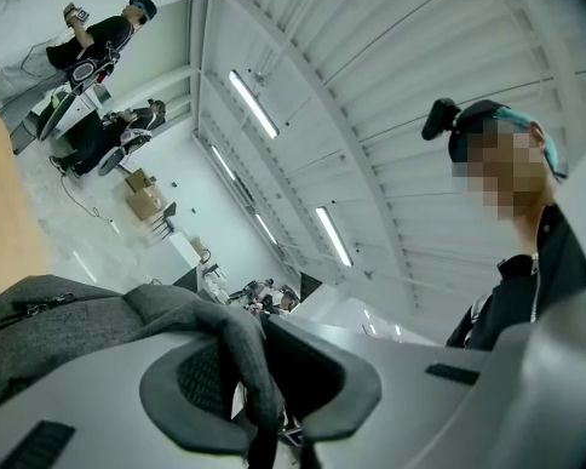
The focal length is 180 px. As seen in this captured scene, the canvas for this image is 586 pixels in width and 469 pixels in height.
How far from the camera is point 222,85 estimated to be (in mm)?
2582

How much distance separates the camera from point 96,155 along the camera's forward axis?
1.23 metres

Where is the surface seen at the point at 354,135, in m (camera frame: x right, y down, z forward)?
(0.655, -1.003, 1.751)

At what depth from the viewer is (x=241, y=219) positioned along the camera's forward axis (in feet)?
15.13

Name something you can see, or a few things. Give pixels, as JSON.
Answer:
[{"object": "grey shoulder strap", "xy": [242, 350]}, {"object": "backpack", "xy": [53, 315]}]

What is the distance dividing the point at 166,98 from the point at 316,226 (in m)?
4.14

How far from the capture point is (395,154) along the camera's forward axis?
1.59m

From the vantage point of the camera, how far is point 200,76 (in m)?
2.61

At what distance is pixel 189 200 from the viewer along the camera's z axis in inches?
160.78

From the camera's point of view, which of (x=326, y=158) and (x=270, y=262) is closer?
(x=326, y=158)

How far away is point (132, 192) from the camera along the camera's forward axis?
3.29 meters

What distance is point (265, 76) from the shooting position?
1629 mm

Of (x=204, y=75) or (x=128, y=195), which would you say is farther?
(x=128, y=195)

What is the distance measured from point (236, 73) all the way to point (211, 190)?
300.3 cm

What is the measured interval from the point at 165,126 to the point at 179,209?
7.075ft

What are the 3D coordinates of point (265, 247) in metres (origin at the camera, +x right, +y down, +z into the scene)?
(-0.728, 0.362, 4.907)

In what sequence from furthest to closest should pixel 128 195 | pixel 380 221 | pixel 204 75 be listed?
pixel 128 195, pixel 204 75, pixel 380 221

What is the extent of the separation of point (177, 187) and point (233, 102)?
2536mm
